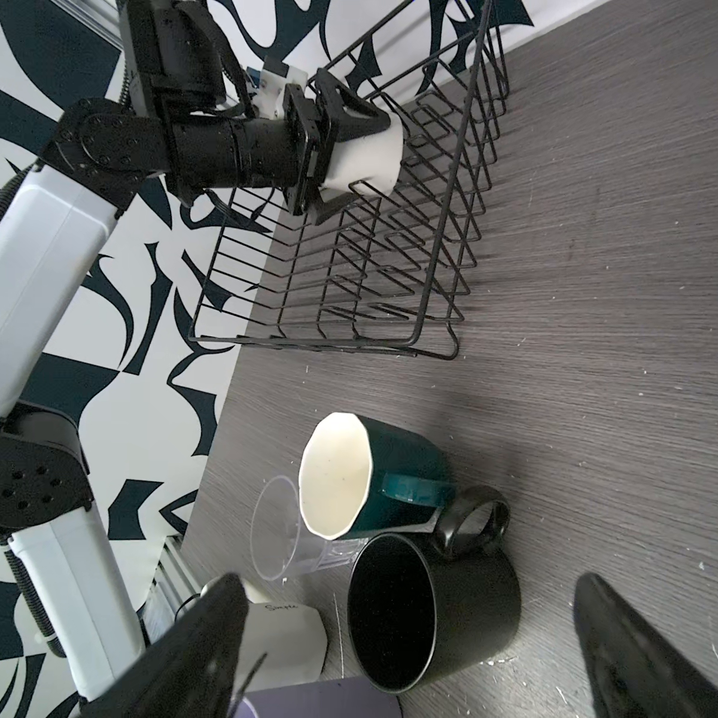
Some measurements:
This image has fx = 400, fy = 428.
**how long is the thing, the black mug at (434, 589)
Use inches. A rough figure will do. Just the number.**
5

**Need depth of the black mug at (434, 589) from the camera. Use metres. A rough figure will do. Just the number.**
0.23

